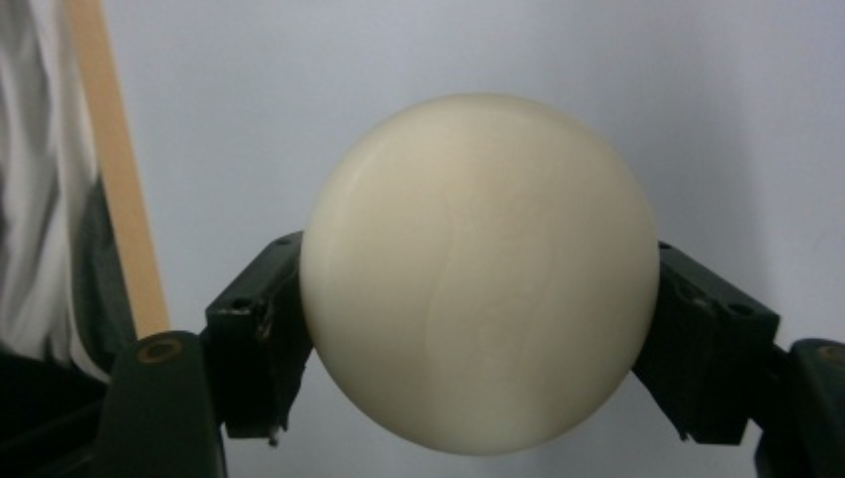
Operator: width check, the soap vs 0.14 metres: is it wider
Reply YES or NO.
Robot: NO
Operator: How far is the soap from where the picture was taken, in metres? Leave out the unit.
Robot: 0.065
